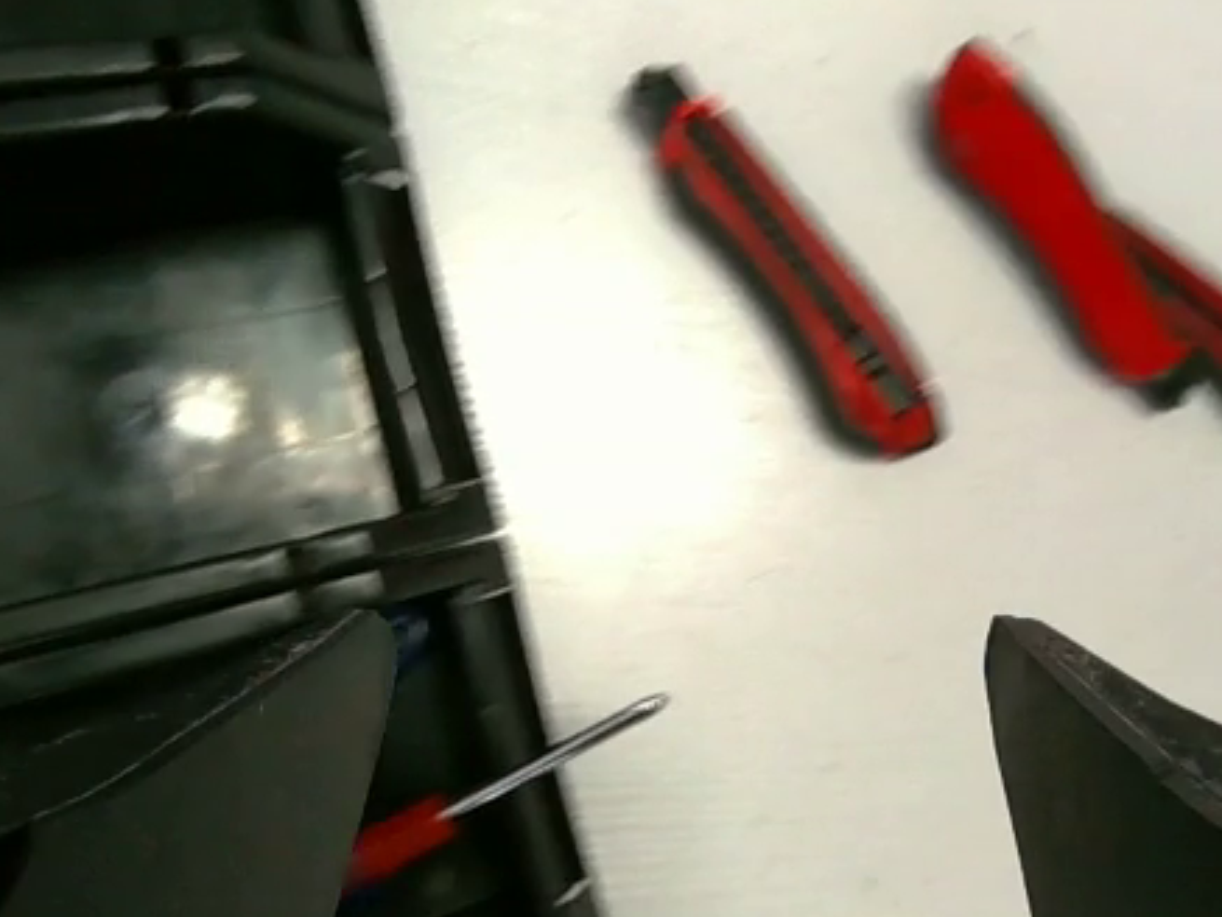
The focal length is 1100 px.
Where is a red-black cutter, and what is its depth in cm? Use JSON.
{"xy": [859, 362], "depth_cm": 37.8}
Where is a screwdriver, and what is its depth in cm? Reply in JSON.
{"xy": [404, 837], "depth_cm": 29.1}
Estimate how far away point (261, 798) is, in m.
0.11
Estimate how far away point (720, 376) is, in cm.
37.9
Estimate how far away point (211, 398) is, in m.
0.32
